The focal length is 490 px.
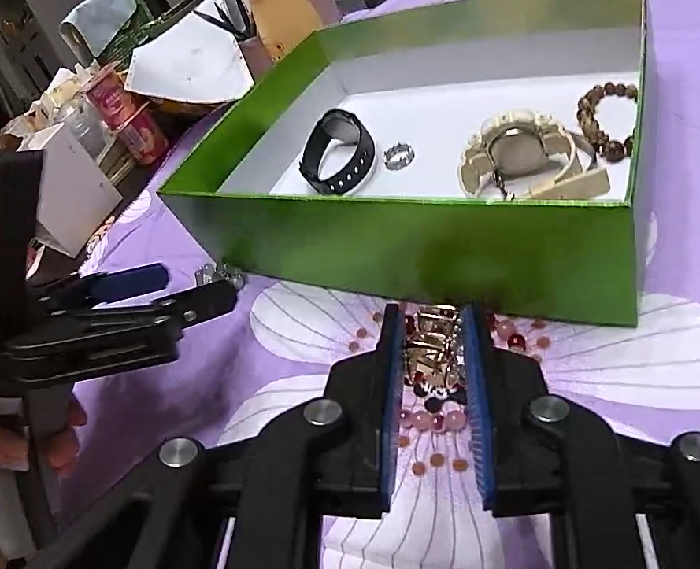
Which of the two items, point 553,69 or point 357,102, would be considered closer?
point 553,69

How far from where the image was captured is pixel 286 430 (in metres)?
0.081

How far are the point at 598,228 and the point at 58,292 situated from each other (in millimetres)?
268

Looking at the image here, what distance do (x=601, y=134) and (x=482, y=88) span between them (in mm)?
123

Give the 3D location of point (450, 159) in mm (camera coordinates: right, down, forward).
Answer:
(64, -80, 299)

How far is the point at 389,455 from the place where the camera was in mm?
79

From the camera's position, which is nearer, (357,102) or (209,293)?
(209,293)

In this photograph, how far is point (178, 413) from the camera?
0.271 m

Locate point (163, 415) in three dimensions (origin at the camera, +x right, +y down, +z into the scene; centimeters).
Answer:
(-11.6, 8.3, 27.6)

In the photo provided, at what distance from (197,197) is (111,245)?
0.246 m

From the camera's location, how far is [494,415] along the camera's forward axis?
8.3 cm

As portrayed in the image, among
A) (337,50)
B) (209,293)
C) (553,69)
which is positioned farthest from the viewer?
(337,50)

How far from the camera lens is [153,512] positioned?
0.061 meters

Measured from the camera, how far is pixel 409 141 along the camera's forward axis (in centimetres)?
33.1

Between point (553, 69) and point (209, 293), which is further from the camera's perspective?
point (553, 69)

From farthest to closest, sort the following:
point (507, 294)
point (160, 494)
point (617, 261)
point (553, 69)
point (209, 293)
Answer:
point (553, 69) > point (209, 293) > point (507, 294) > point (617, 261) > point (160, 494)

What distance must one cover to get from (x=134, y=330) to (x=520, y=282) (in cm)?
16.5

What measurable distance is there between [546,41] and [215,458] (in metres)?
0.321

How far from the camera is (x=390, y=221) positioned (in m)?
0.192

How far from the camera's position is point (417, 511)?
17.8 centimetres

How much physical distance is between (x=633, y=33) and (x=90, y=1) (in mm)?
714

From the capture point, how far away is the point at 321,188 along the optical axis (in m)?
0.323

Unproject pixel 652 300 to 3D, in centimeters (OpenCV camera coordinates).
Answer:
(12.8, 1.1, 17.9)
